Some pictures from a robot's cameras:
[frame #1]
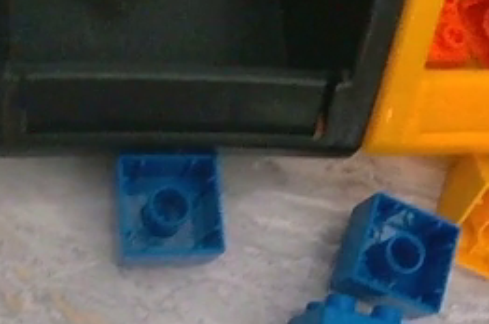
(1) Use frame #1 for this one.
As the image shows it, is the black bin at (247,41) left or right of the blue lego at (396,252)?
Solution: Left.
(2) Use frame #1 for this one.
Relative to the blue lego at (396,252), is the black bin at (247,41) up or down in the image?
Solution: Up.
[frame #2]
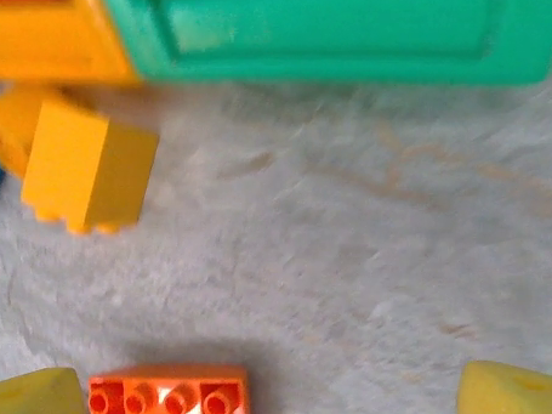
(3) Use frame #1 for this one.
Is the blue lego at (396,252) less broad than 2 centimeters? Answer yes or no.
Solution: No.
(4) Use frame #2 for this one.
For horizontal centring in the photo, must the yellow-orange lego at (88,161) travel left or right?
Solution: Right.
